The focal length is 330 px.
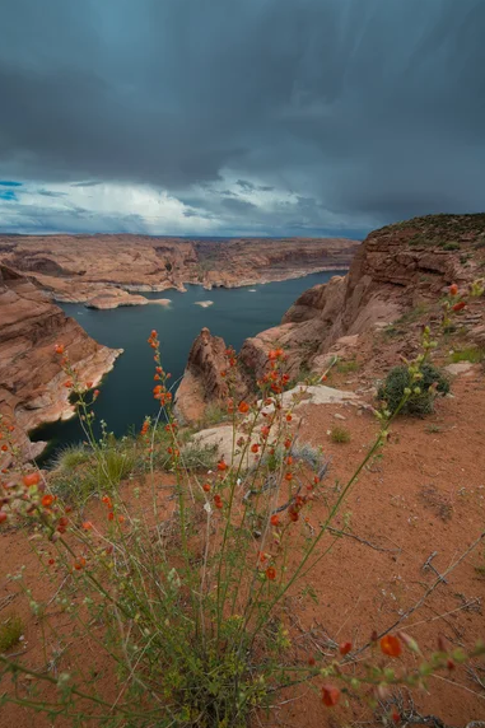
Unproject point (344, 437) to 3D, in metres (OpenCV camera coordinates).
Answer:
(1.67, 1.20, 5.40)

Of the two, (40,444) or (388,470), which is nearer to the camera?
(388,470)

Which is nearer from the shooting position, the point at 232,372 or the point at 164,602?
the point at 164,602

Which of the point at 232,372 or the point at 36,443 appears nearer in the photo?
the point at 232,372

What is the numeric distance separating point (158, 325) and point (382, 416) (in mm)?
59134

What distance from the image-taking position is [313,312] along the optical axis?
29456 millimetres

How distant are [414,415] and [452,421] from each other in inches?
23.1

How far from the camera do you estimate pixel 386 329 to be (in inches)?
508

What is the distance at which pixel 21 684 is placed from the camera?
7.24ft

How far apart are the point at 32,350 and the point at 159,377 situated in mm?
34265

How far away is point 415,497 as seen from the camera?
13.0ft

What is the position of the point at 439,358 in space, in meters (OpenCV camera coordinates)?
(5.35, -0.15, 8.95)

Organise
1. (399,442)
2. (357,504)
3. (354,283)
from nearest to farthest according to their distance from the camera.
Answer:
(357,504)
(399,442)
(354,283)

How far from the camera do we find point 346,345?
12785 mm

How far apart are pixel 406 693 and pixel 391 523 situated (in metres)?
1.55

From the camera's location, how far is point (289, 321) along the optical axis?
31.6 meters

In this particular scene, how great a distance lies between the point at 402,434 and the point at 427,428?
468 mm

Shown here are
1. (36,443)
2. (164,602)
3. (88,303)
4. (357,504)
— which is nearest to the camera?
(164,602)

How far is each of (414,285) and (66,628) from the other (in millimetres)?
16656

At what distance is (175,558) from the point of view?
3225 mm

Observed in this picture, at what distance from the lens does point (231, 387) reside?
2.47 m

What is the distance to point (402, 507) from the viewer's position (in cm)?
382

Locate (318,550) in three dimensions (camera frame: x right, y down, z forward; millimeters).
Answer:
(753, 1843, 3231)
